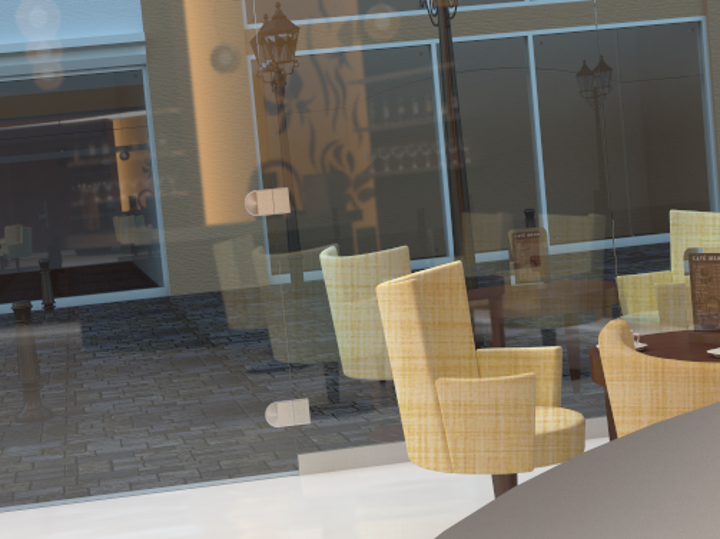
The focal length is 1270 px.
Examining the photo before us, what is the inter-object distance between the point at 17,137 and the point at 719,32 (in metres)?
3.40

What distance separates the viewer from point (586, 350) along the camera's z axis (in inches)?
248

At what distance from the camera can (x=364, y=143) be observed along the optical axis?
5.99 m

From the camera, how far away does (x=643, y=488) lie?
1049 mm

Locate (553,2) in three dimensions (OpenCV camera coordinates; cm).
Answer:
(91, -127, 616)

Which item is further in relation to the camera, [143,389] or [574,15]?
[574,15]

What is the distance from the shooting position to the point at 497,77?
6.12 m

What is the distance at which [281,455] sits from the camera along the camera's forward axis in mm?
5979

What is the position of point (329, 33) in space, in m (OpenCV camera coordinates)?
(-0.14, -1.10, 5.93)

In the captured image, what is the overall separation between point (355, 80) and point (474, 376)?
68.8 inches

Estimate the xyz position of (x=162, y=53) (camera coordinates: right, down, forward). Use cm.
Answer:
(-90, -99, 576)

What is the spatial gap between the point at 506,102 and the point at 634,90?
25.4 inches

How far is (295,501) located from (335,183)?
58.7 inches

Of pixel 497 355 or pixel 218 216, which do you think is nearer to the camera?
pixel 497 355

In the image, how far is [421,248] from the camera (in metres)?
6.08

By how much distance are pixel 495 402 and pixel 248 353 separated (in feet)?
6.38

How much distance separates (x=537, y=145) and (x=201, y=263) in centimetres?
171

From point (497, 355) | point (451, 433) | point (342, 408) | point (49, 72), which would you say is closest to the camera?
point (451, 433)

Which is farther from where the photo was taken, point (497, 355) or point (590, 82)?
point (590, 82)

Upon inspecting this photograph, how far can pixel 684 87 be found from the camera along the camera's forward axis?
249 inches

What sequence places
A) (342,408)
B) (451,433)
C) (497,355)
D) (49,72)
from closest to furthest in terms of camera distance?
(451,433) → (497,355) → (49,72) → (342,408)

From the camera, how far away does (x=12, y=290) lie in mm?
5661

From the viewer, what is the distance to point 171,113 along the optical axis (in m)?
5.78
